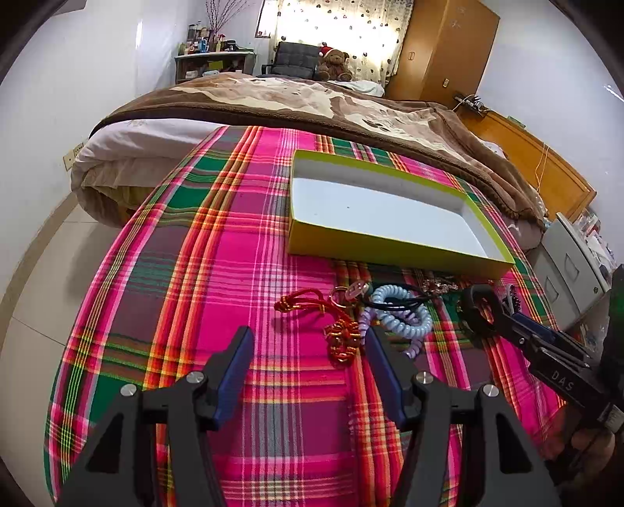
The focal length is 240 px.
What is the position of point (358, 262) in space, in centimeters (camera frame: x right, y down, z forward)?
(4.4, -0.5, 20.7)

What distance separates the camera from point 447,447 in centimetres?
4.3

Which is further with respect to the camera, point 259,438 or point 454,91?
point 454,91

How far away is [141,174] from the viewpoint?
460 mm

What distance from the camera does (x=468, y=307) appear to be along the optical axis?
177mm

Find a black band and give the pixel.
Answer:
[478, 312]

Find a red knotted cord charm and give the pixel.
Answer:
[308, 304]

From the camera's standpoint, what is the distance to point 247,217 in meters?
0.22

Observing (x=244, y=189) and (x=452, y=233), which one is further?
(x=452, y=233)

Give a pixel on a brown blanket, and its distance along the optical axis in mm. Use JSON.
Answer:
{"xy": [312, 98], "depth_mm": 934}

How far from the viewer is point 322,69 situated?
5.828 ft

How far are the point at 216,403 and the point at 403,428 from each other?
2.47 inches

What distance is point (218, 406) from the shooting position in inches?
2.60

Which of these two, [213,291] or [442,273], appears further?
[442,273]

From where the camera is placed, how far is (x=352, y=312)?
17.4 centimetres

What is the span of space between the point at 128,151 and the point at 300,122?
1.412ft

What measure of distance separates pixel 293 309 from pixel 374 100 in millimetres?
1873

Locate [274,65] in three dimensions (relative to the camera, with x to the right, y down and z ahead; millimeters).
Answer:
(-342, -2045, 1753)

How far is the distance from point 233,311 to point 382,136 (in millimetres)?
586

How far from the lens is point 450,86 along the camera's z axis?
4.382 ft

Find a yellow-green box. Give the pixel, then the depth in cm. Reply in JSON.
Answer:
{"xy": [374, 246], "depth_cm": 19.0}
